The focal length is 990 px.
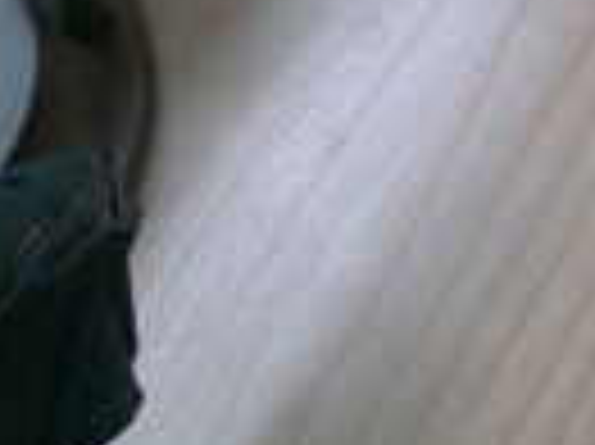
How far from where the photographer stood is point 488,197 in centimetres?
16.9

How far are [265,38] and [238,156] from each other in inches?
0.93

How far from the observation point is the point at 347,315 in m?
0.16

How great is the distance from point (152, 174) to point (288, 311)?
3.4 cm

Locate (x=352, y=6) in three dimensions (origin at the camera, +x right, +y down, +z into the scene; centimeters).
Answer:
(1.0, -4.0, 18.2)

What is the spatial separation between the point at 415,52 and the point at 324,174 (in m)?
0.03

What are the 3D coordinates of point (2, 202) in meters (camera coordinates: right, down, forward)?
(-0.024, -0.002, 0.087)

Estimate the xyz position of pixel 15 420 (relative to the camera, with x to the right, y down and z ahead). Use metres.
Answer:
(-0.021, 0.015, 0.078)

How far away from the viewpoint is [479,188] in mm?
170

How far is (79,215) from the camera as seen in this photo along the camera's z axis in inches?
3.52

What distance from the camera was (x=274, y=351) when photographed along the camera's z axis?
0.16 metres

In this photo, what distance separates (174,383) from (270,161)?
41mm

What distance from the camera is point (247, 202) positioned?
0.560 feet

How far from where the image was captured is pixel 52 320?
0.08 metres

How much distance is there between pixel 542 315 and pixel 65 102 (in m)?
0.09

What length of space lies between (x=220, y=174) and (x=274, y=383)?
0.04 metres

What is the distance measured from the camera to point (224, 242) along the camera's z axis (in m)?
0.17

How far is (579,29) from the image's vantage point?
0.18 metres
